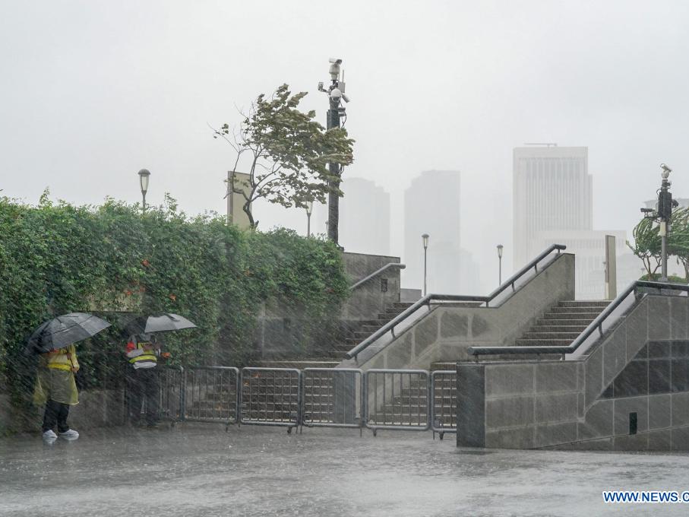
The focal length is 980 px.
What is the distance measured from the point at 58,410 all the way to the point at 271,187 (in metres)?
15.8

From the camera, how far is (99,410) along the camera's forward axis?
1719 centimetres

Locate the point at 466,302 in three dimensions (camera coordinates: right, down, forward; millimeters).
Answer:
(2712, 969, 21859)

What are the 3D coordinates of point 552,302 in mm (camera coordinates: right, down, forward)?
(4956, 1058, 23493)

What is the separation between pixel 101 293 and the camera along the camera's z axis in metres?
17.2

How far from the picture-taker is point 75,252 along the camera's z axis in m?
16.7

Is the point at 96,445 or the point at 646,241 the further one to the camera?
the point at 646,241

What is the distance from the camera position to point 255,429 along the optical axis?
16938mm

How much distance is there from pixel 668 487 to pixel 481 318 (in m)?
11.5

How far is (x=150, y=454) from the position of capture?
13.2m

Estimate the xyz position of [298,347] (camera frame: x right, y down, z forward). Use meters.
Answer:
(-1.05, 2.02, 22.30)

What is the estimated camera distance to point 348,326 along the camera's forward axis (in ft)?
78.6

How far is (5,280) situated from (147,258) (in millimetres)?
3138

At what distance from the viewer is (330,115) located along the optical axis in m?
26.3

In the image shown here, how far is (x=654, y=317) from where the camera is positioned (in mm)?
19348

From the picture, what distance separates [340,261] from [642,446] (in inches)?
325

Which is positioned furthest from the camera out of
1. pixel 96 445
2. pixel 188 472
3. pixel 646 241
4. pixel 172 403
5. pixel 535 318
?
pixel 646 241

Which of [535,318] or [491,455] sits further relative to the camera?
[535,318]

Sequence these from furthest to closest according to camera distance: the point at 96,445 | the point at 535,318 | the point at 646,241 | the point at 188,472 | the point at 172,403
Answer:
the point at 646,241 > the point at 535,318 > the point at 172,403 > the point at 96,445 > the point at 188,472

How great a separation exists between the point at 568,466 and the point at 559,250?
43.9ft

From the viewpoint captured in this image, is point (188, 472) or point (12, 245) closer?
point (188, 472)

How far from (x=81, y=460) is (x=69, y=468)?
802mm

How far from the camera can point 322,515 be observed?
8498 mm
